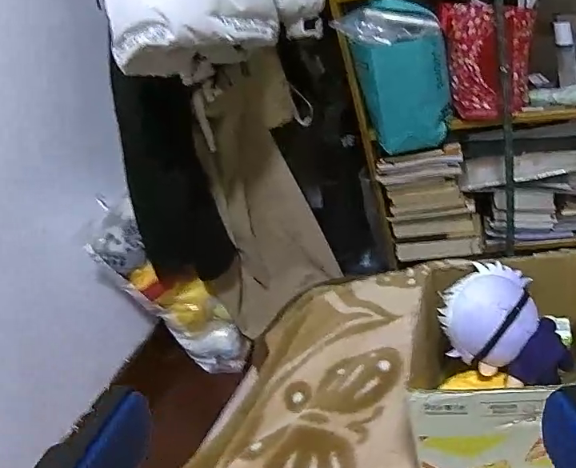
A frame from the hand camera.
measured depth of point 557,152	1014 mm
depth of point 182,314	1140 mm
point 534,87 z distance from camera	1001 mm
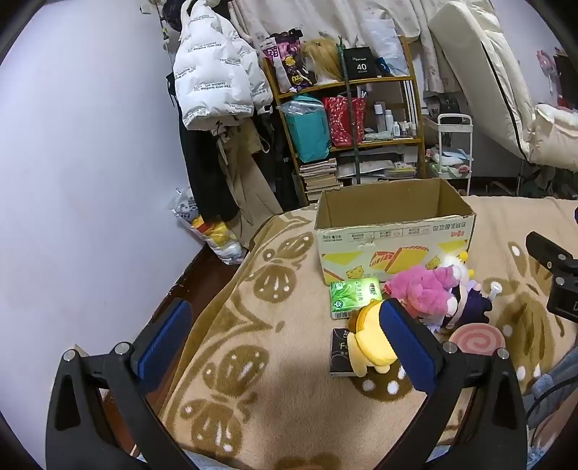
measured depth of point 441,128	699 mm
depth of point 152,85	847 mm
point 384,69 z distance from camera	763 mm
